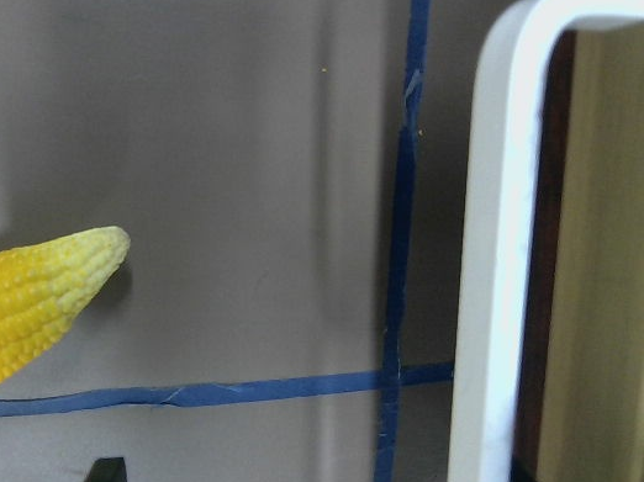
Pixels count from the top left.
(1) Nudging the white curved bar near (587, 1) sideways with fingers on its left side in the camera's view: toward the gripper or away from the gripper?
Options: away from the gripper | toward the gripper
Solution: away from the gripper
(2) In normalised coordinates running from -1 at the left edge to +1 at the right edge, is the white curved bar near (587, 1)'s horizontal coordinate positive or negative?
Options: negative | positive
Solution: positive
